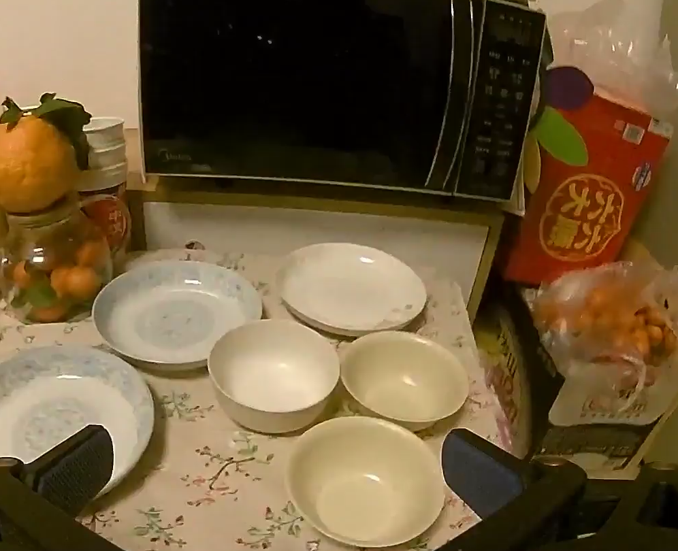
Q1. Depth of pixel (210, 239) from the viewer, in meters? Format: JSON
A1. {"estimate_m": 0.635}

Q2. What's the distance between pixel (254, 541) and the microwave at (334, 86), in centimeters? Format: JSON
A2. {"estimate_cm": 42.4}

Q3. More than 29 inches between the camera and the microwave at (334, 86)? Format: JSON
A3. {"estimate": false}

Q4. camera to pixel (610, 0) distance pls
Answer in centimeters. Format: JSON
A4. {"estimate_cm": 53.8}

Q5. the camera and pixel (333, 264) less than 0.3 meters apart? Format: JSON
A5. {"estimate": false}

